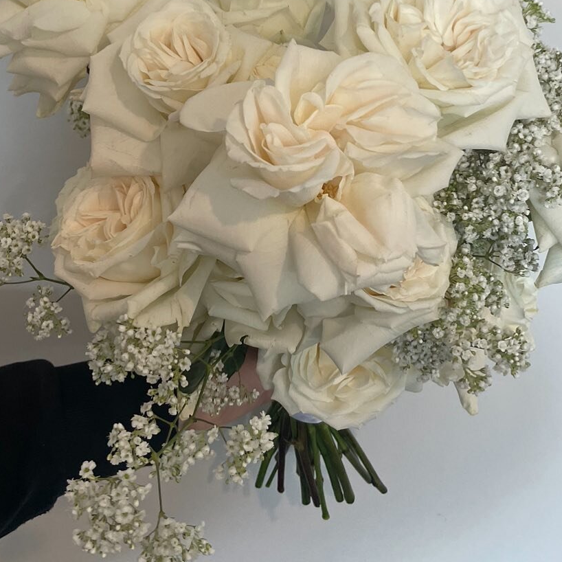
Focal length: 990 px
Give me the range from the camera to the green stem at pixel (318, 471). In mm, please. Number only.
623
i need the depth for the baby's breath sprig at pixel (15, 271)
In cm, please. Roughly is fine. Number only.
51
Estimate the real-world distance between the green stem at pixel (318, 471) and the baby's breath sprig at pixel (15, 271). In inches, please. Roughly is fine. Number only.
9
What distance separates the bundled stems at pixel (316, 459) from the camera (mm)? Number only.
634
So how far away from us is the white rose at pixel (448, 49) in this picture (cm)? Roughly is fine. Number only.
46
